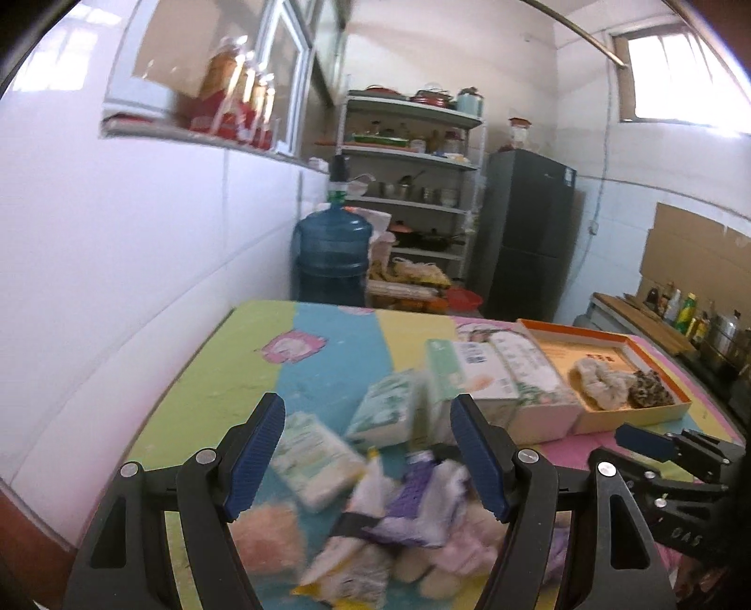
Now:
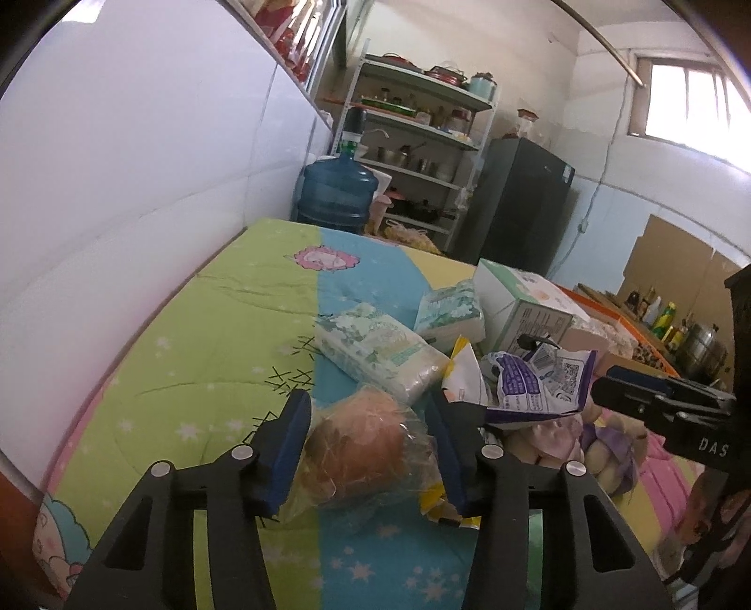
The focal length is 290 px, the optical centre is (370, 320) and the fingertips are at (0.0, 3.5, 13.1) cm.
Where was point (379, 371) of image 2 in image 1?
[292, 483]
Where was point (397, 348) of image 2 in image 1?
[312, 461]
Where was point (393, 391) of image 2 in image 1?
[302, 501]
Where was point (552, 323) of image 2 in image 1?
[493, 411]
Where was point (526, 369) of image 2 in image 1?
[422, 487]
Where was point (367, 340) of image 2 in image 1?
[289, 454]
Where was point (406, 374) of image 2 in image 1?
[314, 486]
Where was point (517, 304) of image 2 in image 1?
[439, 407]
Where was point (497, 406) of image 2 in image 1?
[376, 525]
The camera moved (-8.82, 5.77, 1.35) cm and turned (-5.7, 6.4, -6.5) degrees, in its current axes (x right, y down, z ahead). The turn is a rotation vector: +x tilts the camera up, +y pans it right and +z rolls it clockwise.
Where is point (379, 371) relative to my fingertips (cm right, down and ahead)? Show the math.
Same point in image 1: (292, 483)
Lens distortion: too large to triangulate
Estimated depth ~ 16.0 cm
Right of the camera = (x - centre x) * depth / focal length = (379 - 370) * 16.0 / 290 = 0.5 cm
Down from the camera = (y - centre y) * depth / focal length = (371 - 320) * 16.0 / 290 = 2.8 cm
Offset = (right, down, depth) - fingertips = (0.5, 2.8, 16.0) - (0.0, 3.5, 13.1) = (0.5, -0.7, 2.9) cm
Is that point where the fingertips would close? no
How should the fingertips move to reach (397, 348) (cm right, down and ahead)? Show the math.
Same point in image 1: (312, 461)
Lens distortion: significant, but it mostly cancels in the depth
With the camera's turn undone = (312, 461) rotated by (5.7, -6.4, 6.5) degrees = (267, 422)
Parallax in x = 267 - 397 = -130 px
Pixels from centre = 267 - 370 = -103 px
Depth = (focal length * move right - pixels from centre * move ahead) / parallax = (290 * (-8.82) - (-103) * 1.35) / (-130) = (-2557.8 - (-139.05)) / (-130) = -2418.75 / (-130) = 18.6 cm
Right of the camera = (x - centre x) * depth / focal length = (397 - 370) * 18.6 / 290 = 1.7 cm
Down from the camera = (y - centre y) * depth / focal length = (348 - 320) * 18.6 / 290 = 1.8 cm
Offset = (right, down, depth) - fingertips = (1.7, 1.8, 18.6) - (0.0, 3.5, 13.1) = (1.7, -1.7, 5.5) cm
Is that point where the fingertips would close? no
